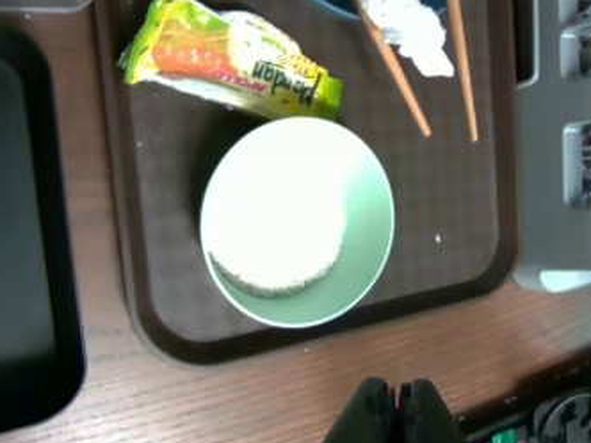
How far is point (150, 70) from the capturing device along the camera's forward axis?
329 millimetres

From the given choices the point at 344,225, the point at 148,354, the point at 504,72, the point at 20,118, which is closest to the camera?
the point at 20,118

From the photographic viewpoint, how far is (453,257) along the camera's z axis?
0.439m

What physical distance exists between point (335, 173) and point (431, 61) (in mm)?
95

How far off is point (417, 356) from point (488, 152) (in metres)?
0.171

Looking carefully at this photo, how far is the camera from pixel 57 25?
32.0 centimetres

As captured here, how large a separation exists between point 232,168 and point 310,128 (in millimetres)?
53

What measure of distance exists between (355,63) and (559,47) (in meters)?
0.155

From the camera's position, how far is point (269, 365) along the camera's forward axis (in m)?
0.384

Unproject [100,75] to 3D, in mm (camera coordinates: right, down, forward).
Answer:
(-103, -79, 329)

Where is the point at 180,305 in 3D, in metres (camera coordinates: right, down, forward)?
(-0.065, 0.049, 0.357)

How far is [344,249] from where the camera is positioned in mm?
392

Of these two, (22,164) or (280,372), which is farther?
(280,372)

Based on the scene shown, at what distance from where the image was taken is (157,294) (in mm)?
351

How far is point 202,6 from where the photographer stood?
323mm

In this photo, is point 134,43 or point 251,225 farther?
point 251,225

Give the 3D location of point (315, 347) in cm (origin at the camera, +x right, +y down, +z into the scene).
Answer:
(1.5, 8.5, 39.6)

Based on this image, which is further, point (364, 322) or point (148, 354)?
point (364, 322)

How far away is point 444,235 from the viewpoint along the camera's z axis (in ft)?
1.425

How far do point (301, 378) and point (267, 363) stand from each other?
0.028 meters

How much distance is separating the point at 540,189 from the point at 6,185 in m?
0.354

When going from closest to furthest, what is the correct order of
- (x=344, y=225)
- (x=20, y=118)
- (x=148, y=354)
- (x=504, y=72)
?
(x=20, y=118) < (x=148, y=354) < (x=344, y=225) < (x=504, y=72)

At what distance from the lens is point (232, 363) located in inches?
14.16
